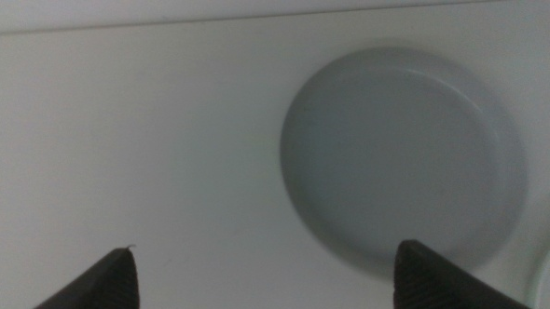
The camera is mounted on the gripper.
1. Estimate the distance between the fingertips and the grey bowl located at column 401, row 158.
252 millimeters
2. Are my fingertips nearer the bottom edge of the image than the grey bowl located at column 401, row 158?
yes
